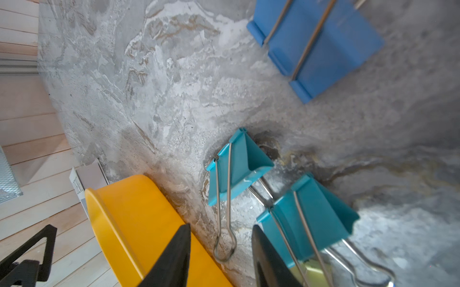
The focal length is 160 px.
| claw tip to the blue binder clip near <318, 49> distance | 9.8 cm |
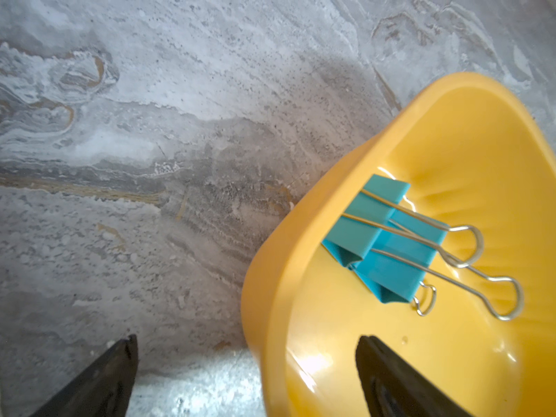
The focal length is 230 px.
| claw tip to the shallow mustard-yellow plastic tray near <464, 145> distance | 13.0 cm |
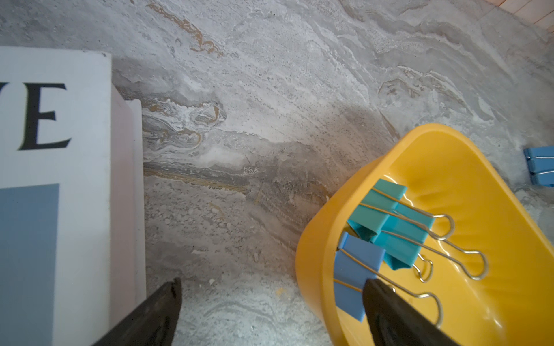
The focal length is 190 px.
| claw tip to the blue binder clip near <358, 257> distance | 7.9 cm |
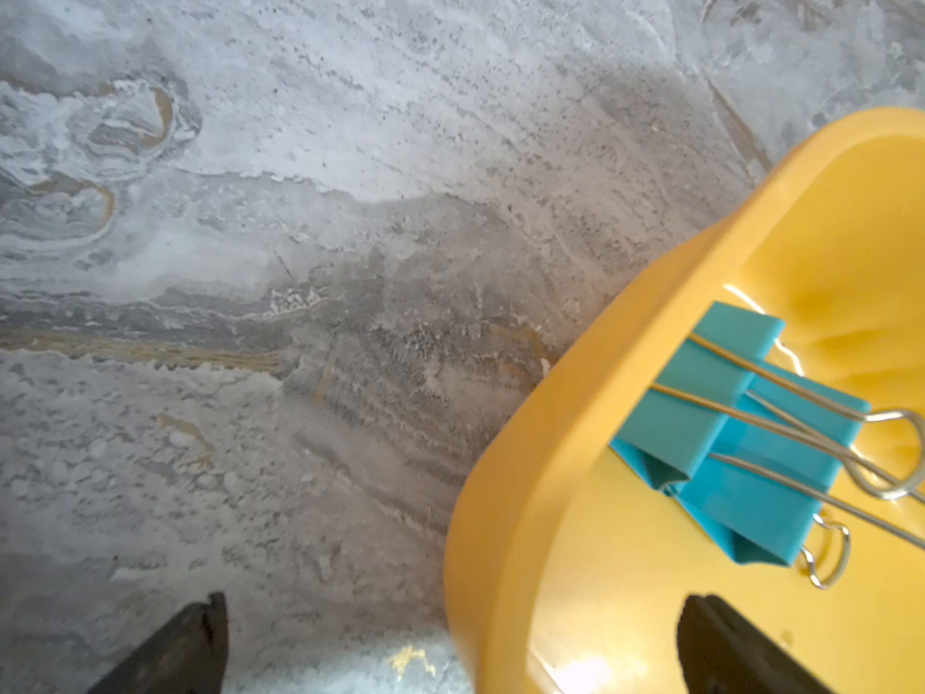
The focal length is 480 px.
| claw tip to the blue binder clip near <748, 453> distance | 8.6 cm |
